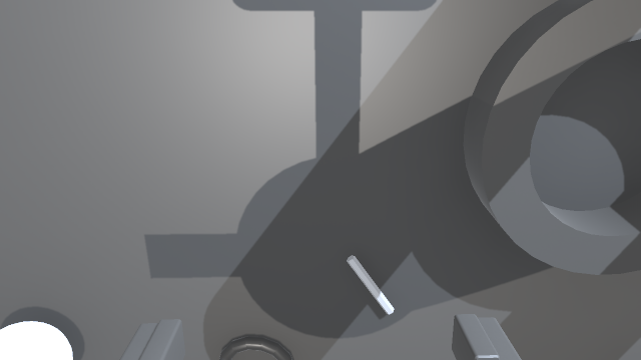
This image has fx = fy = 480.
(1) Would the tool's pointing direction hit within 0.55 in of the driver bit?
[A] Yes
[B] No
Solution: B
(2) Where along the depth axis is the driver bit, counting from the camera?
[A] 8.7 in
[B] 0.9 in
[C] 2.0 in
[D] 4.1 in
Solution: A
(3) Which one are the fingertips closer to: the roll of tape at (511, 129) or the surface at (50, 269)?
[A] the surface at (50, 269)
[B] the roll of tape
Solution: B
